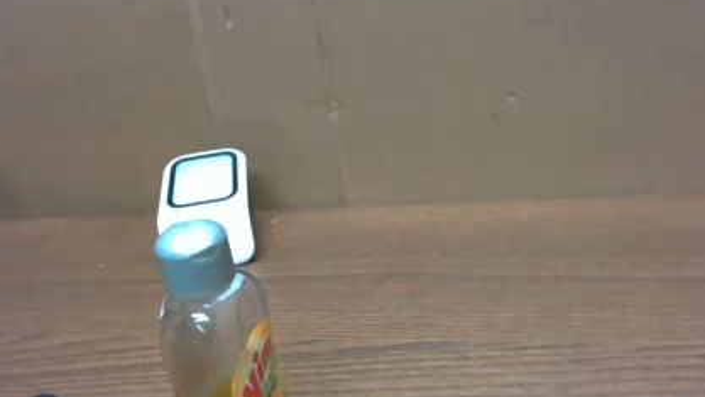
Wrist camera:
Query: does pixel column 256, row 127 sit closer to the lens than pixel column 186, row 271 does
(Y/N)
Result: N
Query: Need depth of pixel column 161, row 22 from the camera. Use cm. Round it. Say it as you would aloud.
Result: sixty-two centimetres
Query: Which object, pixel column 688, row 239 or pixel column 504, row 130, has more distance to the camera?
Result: pixel column 504, row 130
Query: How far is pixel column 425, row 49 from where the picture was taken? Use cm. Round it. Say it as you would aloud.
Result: fifty-seven centimetres
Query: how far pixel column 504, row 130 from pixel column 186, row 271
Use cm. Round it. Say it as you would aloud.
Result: forty-four centimetres
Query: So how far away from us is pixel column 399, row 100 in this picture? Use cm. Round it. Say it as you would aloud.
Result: sixty centimetres
